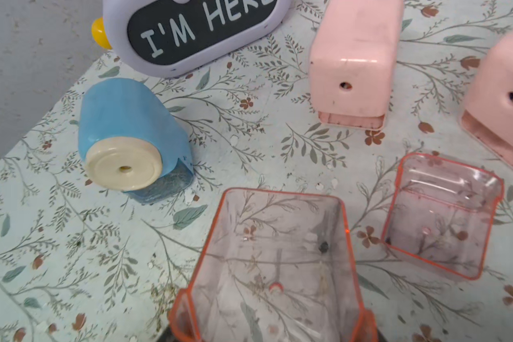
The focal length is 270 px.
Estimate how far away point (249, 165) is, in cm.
24.2
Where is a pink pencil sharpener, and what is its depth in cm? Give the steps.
Location: (353, 53)
Opposite edges: (310, 50), (394, 63)
Apparent size = √((394 - 310)² + (63 - 50)²) = 85 px
Actual size ≈ 5.1 cm
Distance = focal length × actual size / apparent size = 270 × 5.1 / 85 = 16.2 cm
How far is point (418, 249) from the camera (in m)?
0.178
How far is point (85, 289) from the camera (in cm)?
22.5
